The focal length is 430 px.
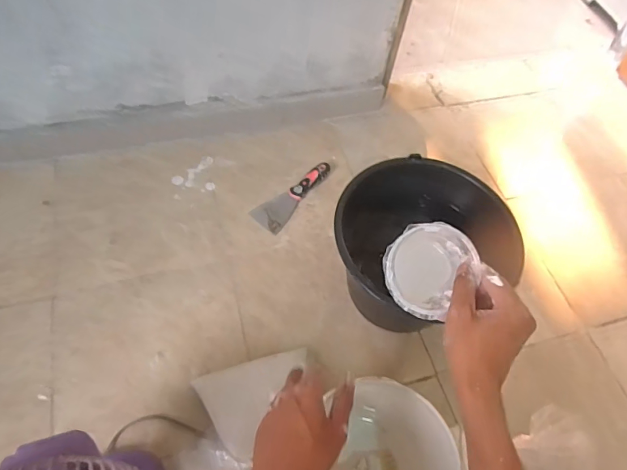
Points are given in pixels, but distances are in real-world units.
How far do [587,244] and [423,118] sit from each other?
16.91 inches

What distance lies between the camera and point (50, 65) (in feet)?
2.342

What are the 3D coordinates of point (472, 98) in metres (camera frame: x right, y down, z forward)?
(0.394, -0.337, 1.077)

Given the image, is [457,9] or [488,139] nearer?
[488,139]

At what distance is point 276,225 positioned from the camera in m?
0.832

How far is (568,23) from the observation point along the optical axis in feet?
4.551

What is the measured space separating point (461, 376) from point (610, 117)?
100.6 centimetres

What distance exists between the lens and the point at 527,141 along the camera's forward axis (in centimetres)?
101.1

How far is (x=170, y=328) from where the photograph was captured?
2.328 ft

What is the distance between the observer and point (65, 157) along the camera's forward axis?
0.833 m

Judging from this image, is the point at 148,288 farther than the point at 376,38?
No

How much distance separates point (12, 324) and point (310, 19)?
2.401 ft

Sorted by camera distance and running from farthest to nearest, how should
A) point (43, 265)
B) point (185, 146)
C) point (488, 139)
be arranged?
point (488, 139) → point (185, 146) → point (43, 265)

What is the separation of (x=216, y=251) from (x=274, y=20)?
42.5 centimetres

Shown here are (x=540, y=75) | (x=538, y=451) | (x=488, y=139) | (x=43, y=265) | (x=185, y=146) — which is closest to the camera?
(x=538, y=451)

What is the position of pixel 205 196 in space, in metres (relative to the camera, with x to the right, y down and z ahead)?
(-0.210, -0.075, 0.847)

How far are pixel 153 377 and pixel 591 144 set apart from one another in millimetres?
1050

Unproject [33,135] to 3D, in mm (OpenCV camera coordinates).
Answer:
(-520, -185, 803)

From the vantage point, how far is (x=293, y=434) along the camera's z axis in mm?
367

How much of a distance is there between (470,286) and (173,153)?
2.150ft

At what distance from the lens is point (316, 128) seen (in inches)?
38.33

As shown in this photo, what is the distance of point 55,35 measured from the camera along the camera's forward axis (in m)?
0.678

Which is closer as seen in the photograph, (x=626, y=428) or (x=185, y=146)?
(x=626, y=428)
